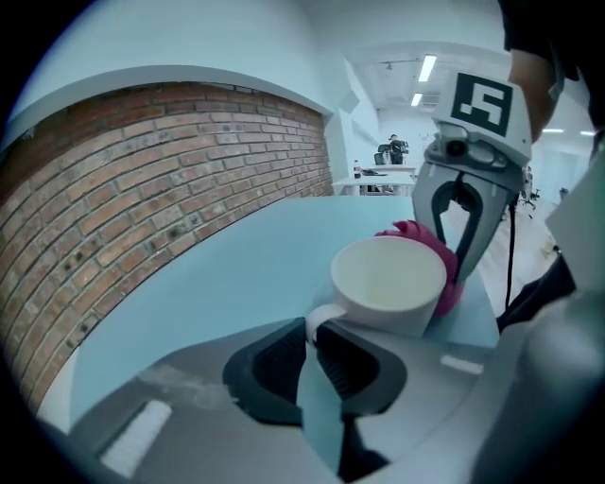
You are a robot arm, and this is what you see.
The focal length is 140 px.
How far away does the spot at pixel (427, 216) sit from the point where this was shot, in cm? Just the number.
10.5
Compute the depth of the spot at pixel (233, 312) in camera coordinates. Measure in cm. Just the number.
20.0
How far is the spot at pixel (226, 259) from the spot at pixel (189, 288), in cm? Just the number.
11.7
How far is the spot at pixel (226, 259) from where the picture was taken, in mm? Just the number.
348
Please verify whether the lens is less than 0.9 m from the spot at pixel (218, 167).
yes
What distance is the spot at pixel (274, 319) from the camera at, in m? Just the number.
0.181
